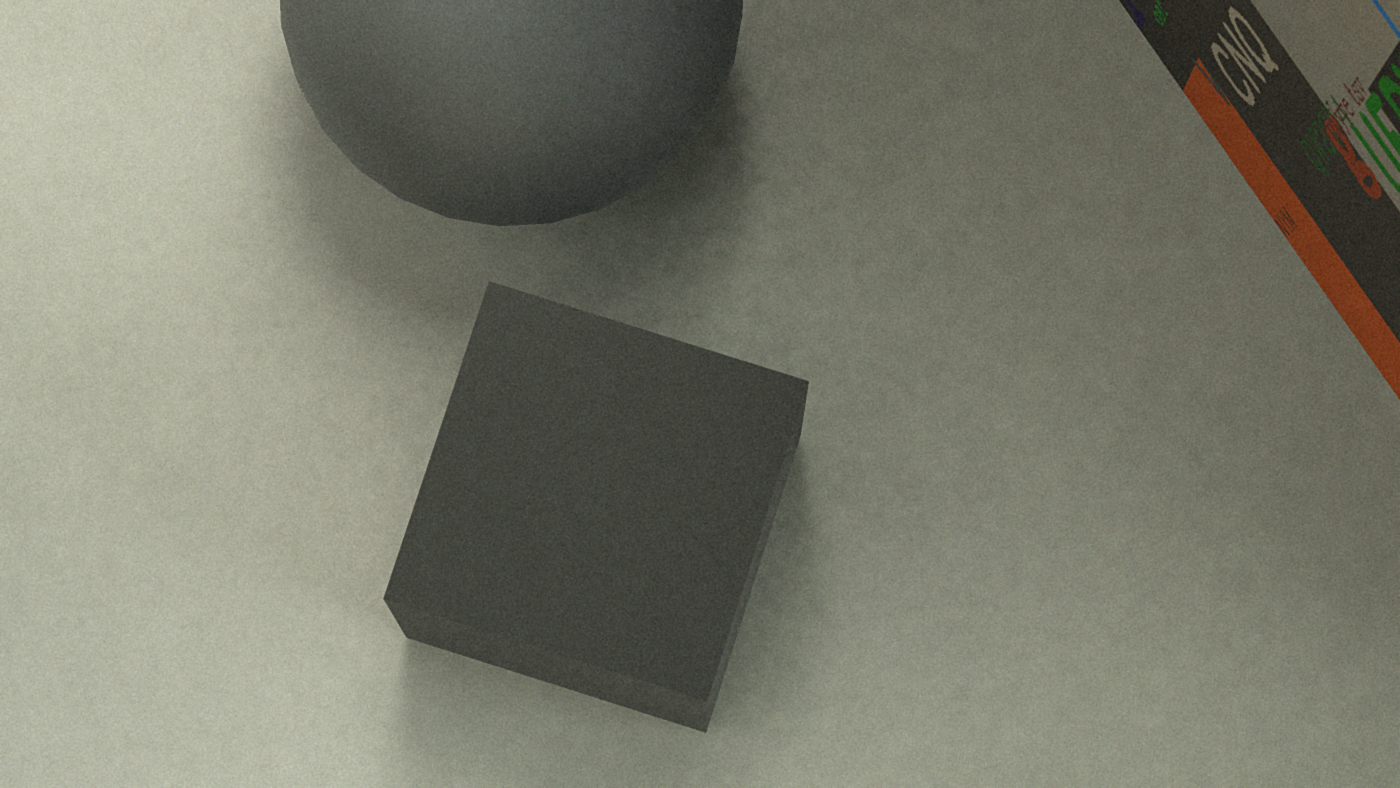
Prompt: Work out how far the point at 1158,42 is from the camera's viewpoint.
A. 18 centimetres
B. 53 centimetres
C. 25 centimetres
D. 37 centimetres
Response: B

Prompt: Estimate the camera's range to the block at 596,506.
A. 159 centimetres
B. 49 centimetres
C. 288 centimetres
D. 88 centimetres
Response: B

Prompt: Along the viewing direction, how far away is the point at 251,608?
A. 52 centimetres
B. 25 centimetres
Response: A

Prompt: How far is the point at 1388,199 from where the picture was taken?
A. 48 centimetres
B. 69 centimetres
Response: A

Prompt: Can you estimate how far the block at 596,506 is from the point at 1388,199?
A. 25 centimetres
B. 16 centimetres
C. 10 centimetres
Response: C

